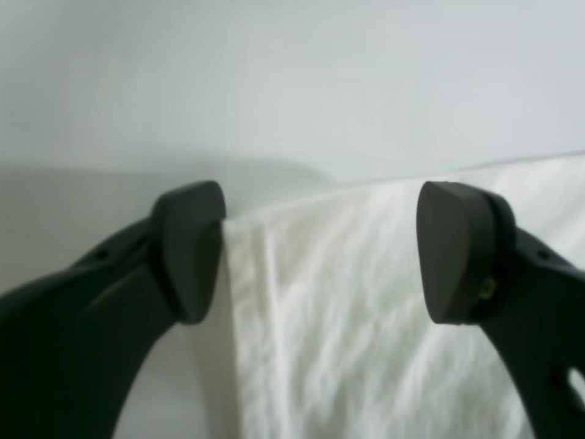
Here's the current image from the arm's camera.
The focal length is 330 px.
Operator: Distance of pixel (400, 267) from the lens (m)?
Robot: The camera depth at pixel (400, 267) is 0.128 meters.
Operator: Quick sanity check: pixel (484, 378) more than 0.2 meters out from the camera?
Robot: no
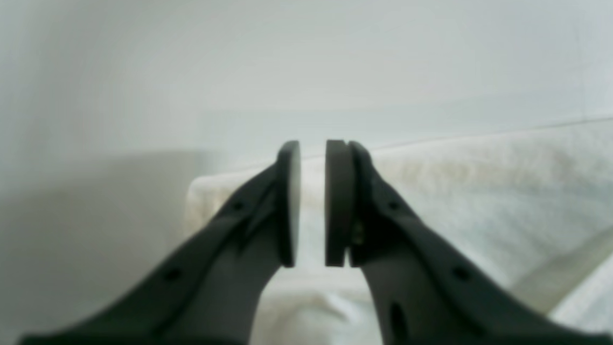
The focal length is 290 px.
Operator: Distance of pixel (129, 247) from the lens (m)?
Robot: The camera depth at pixel (129, 247) is 0.198 meters.
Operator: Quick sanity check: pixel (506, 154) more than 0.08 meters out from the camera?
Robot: yes
